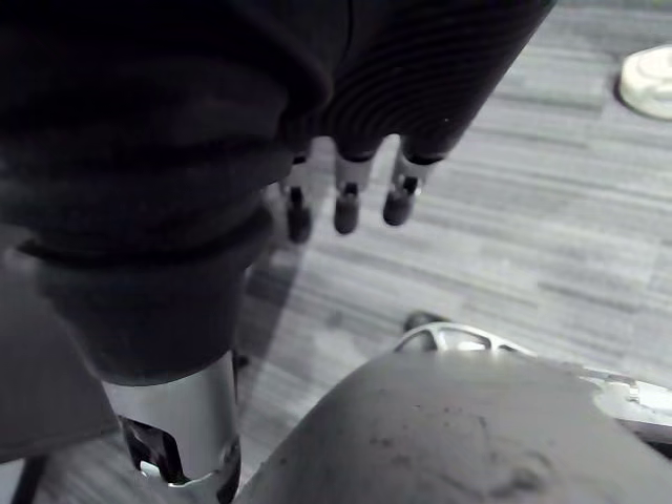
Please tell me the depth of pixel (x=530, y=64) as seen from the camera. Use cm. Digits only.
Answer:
54.2
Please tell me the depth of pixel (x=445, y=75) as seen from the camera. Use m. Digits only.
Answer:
0.065
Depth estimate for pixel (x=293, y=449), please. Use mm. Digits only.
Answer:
77
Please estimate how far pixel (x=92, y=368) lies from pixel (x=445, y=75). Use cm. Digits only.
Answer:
8.9
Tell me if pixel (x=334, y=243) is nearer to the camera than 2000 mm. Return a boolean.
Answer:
True
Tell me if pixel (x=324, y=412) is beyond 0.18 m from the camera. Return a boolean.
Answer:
False
